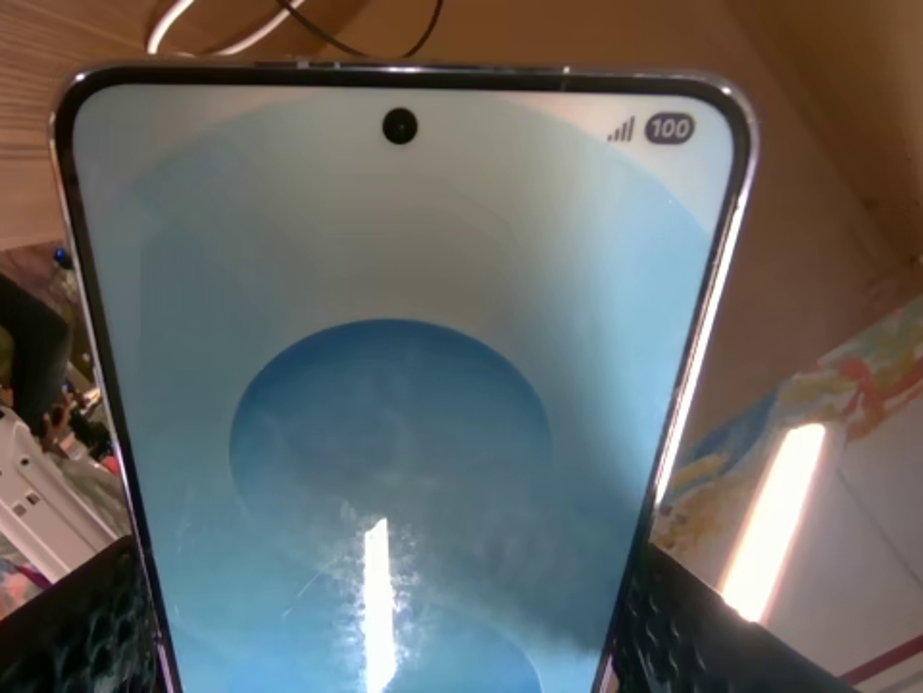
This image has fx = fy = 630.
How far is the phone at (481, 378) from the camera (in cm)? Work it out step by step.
Real size ≈ 7.2 cm
Edges: (100, 378), (693, 378)
Size in pixels = 693 − 100 = 593 px
Depth = focal length × real size ÷ size in pixels = 630 × 7.2 ÷ 593 = 7.6 cm
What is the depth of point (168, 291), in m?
0.07
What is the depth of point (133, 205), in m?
0.07
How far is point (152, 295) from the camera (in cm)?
7.3
